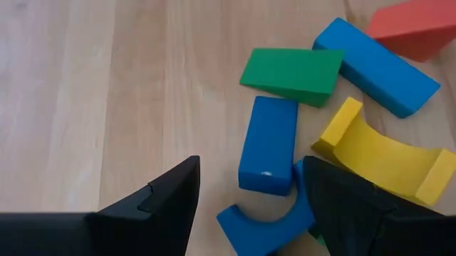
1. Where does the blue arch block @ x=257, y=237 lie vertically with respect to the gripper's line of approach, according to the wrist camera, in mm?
down 33
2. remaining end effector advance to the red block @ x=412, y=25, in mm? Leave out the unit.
55
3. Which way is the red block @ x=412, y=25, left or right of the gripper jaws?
right
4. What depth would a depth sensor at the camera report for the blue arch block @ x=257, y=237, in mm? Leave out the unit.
113
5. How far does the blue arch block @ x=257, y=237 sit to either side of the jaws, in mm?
right 4
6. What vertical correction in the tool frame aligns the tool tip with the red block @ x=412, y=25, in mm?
up 68
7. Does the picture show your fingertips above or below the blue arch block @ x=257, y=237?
above
